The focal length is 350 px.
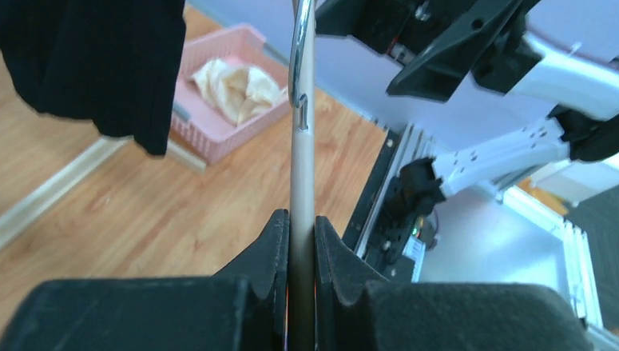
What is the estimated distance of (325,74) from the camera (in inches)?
37.00

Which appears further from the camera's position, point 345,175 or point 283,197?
point 345,175

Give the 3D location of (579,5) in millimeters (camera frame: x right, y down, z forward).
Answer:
(489, -307, 620)

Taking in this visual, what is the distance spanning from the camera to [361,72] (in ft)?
2.929

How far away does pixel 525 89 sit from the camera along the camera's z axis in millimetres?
418

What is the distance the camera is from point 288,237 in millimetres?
110

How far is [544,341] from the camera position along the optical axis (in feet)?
0.102

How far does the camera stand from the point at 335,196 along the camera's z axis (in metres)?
0.690

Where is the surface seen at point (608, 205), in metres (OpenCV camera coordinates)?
(2.477, 0.245, 2.836)

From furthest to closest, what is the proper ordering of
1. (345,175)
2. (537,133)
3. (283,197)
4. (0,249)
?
(345,175), (283,197), (537,133), (0,249)

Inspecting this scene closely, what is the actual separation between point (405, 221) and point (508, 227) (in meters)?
0.334

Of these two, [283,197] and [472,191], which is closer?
[283,197]

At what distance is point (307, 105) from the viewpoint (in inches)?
6.07

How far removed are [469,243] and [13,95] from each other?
35.50 inches

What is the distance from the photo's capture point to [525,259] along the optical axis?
0.798m

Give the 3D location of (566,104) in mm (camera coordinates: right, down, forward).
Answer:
(337, -93, 448)

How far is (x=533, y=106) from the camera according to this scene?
776 mm

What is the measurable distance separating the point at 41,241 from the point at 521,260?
92.1cm

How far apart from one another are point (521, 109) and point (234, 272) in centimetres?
88.5

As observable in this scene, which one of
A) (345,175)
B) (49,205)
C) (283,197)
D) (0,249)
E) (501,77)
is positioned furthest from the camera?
(345,175)

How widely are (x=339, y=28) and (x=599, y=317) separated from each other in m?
0.913

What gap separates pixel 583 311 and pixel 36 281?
3.391 ft

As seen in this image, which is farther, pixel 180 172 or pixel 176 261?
pixel 180 172
